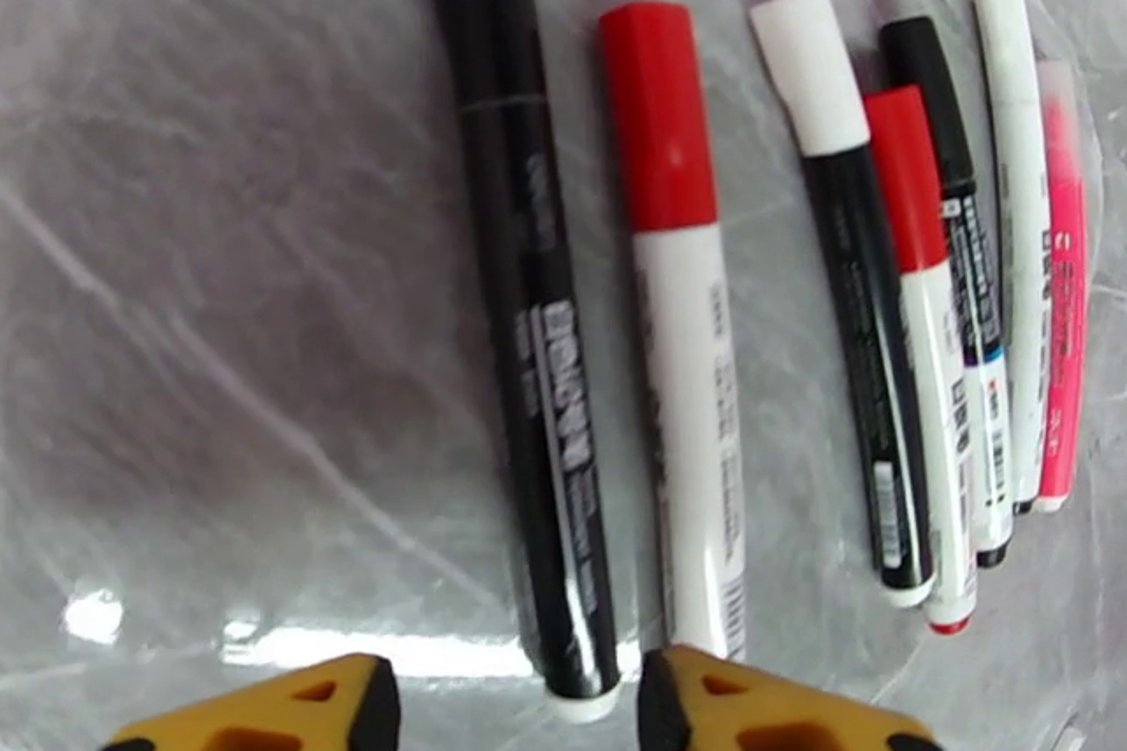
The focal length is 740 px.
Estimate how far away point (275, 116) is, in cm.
11.0
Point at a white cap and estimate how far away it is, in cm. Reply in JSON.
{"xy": [811, 71], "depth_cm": 12.7}
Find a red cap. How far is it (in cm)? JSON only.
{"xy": [656, 115], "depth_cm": 11.5}
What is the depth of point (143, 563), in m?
0.111
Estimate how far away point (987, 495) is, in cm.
15.8
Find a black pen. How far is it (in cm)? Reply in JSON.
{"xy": [533, 343], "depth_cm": 11.3}
